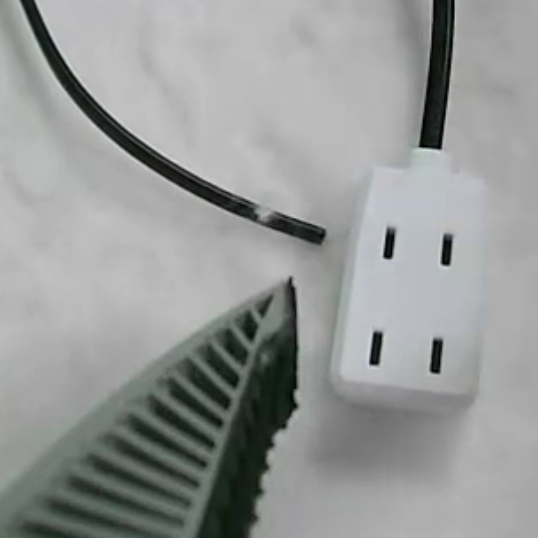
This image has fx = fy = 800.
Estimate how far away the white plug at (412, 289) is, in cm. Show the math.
True size: about 5.7 cm
Edges: (402, 406), (424, 150)
Size in the image = sqrt((424 - 402)^2 + (406 - 150)^2) = 257 px
Depth = focal length * true size / size in the image = 800 * 5.7 / 257 = 17.7 cm
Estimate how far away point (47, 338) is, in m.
0.189
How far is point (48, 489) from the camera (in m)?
0.084
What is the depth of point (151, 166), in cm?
19.4
